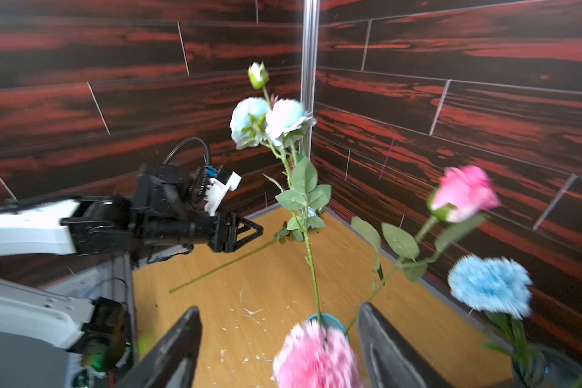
jaw alignment to the pink bloom located at <314, 356>: 31 mm right, 101 mm down
